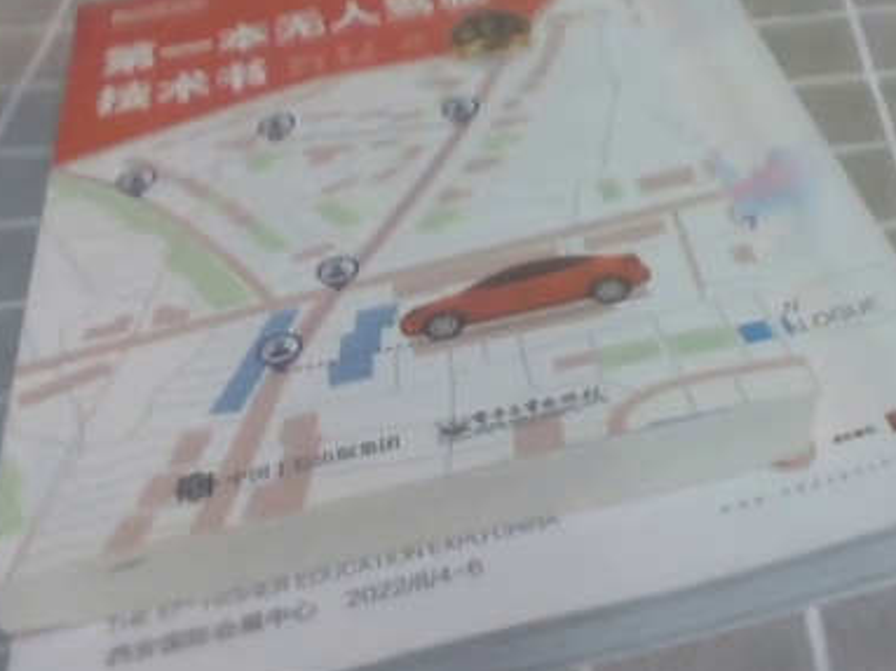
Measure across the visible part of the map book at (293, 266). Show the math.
Physical size ≈ 20.0 cm
Edge pixels: (23, 327), (790, 156)
Size in pixels = √((790 - 23)² + (327 - 156)²) = 786 px
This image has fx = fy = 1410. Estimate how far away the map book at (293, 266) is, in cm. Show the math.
Depth = focal length × physical size / size in pixels = 1410 × 20.0 / 786 = 35.9 cm
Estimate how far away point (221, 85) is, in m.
0.419
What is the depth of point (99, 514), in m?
0.290
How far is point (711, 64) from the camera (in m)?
0.429
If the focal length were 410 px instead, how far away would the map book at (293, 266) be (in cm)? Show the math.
Depth = focal length × physical size / size in pixels = 410 × 20.0 / 786 = 10.4 cm
